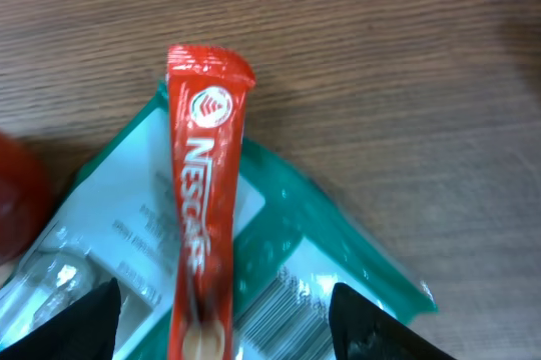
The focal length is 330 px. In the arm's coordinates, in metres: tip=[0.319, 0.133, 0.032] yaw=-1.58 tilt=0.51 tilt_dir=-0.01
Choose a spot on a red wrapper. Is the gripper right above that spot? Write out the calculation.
Red wrapper: pixel (210, 80)
Going straight down, the gripper lands at: (223, 283)
Error right in the picture ~ -0.005 m
Error up in the picture ~ 0.070 m
Picture right, in the arm's axes = (cos(yaw), sin(yaw)) = (cos(-1.58), sin(-1.58)) = (-0.009, -1.000)
Picture up, in the arm's axes = (-sin(yaw), cos(yaw)) = (1.000, -0.009)
Move = error right * picture right + error up * picture up = -0.005 * (-0.009, -1.000) + 0.070 * (1.000, -0.009) = (0.070, 0.004) m
Goal = tip + move = (0.319, 0.133) + (0.070, 0.004) = (0.389, 0.137) m
Length of the move = sqrt(0.070**2 + 0.004**2) = 0.070 m
Lined up (within 0.02 m)? 0.070 >= 0.02, so no
